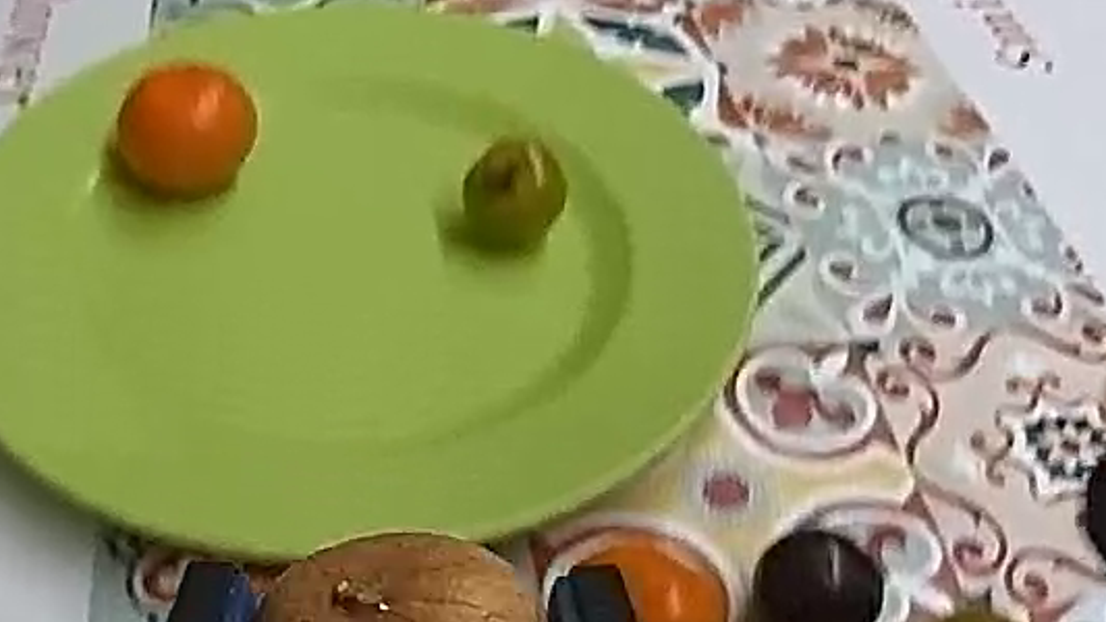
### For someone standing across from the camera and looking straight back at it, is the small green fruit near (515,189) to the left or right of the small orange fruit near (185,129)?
left

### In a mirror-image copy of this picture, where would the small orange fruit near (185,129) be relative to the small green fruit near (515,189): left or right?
right

